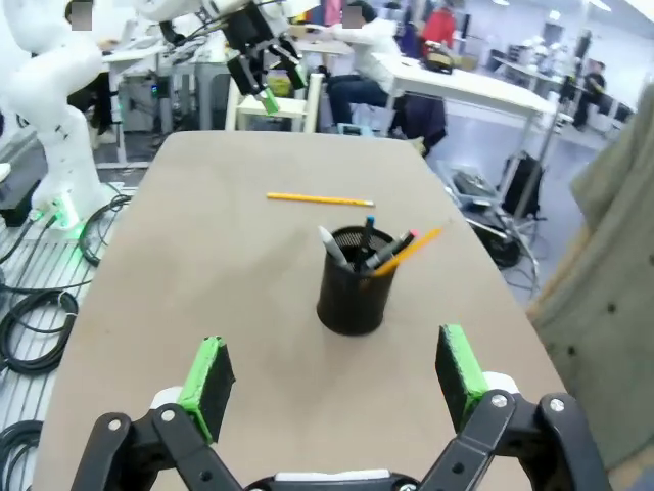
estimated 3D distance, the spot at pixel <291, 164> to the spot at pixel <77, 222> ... 491 millimeters
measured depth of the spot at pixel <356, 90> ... 2724 millimeters
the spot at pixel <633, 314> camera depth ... 374 millimeters
